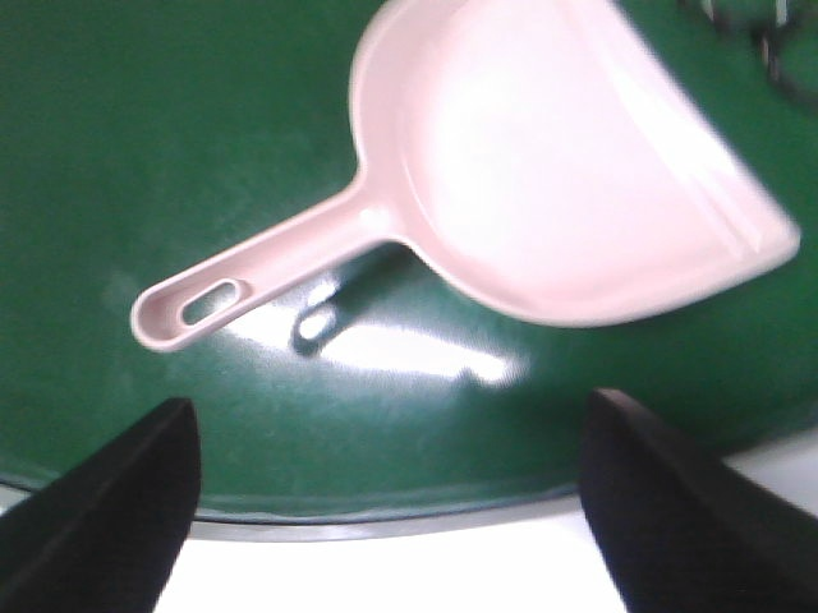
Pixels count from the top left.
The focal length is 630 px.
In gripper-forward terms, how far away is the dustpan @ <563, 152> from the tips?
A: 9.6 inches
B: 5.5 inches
A
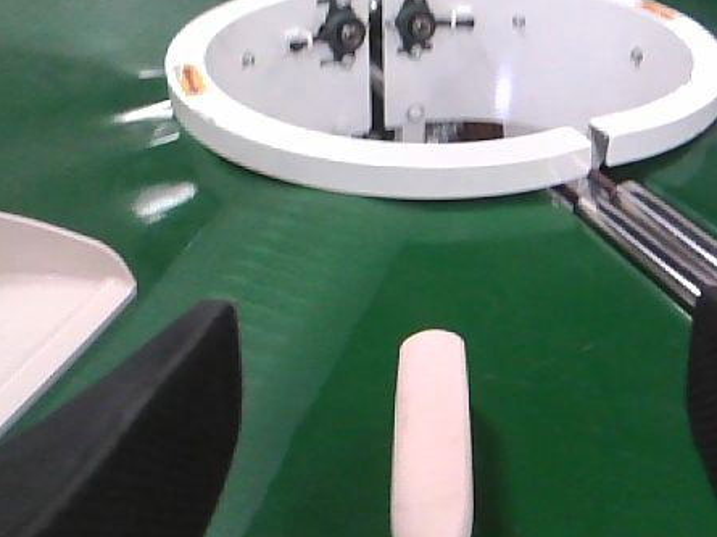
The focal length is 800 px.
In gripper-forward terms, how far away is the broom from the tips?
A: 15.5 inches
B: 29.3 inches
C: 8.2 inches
C
